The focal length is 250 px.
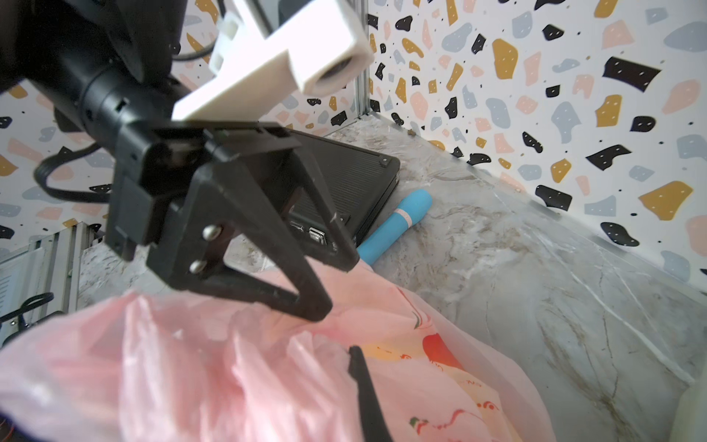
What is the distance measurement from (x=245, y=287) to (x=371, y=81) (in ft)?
2.315

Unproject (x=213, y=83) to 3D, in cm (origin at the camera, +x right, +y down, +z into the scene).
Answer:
(-6.1, -5.7, 11.1)

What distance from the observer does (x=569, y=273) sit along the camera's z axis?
0.355 metres

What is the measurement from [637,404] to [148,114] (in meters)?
0.481

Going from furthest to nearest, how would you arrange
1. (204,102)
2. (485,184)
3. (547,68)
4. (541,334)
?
(485,184) → (547,68) → (541,334) → (204,102)

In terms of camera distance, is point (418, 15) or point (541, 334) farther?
point (418, 15)

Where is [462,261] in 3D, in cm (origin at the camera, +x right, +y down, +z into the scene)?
(17.7, 6.0, 38.2)

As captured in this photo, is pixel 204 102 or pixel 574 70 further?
pixel 574 70

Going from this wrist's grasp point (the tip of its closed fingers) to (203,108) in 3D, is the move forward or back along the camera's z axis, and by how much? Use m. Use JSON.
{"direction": "forward", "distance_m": 0.019}

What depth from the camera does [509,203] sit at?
1.465 feet

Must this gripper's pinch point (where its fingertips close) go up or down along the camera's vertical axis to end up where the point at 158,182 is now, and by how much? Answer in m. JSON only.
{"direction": "up", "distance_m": 0.065}

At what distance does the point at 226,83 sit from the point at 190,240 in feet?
0.214

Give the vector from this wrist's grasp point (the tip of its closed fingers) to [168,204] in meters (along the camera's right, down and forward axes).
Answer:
(-0.079, -0.057, 0.013)

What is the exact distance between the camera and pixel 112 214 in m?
0.108

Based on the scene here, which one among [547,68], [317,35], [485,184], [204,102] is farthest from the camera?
[485,184]

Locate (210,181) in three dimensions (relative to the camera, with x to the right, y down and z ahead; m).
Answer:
(-0.053, -0.014, 0.095)

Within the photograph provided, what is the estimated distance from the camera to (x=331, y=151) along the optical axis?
491 mm

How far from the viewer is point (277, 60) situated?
99 mm

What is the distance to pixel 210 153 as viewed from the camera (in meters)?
0.109

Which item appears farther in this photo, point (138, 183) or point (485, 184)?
point (485, 184)

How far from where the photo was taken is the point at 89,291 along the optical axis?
15.98 inches

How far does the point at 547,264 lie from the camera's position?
36.7cm

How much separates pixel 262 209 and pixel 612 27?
0.470 m

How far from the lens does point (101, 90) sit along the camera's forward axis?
0.405 ft

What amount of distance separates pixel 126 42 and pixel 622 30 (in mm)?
497

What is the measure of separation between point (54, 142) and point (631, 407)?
88.6 cm

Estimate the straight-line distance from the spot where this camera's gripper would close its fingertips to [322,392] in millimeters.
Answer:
27
